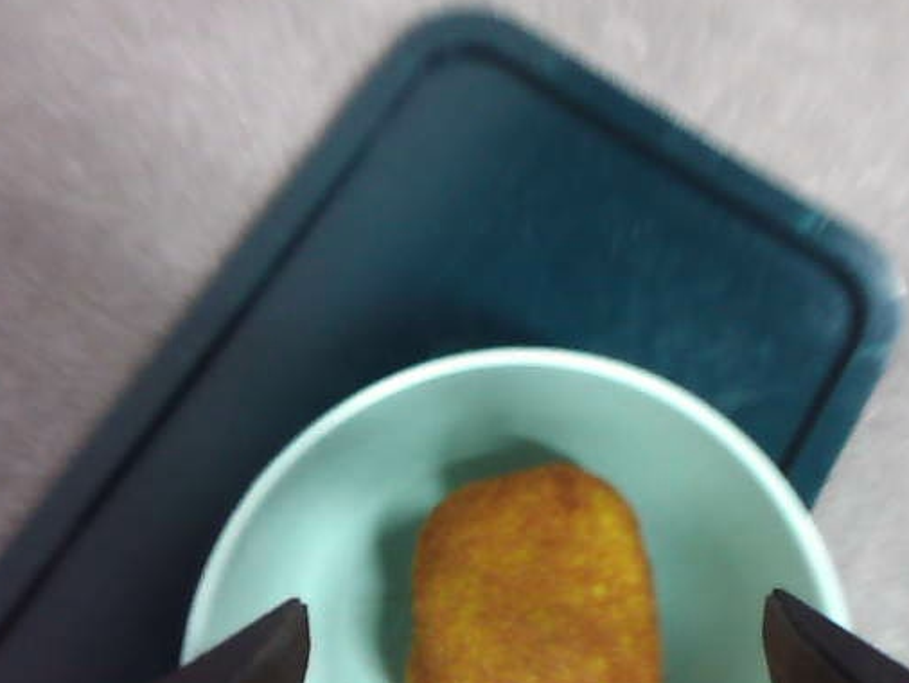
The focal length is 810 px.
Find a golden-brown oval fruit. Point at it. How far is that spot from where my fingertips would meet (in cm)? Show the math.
Where the fingertips would meet: at (546, 617), depth ≈ 12.3 cm
Golden-brown oval fruit: at (532, 635), depth ≈ 16.0 cm
Forward = object depth − fingertip depth = 16.0 − 12.3 = 3.7 cm
Right of the fingertips ≈ -0.2 cm
Down from the fingertips ≈ 1.2 cm
Distance = √(forward² + right² + down²) = √(3.7² + (-0.2)² + 1.2²) = 3.9 cm
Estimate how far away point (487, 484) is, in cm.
17.9
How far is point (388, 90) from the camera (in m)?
0.23
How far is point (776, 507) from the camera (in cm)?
16.1
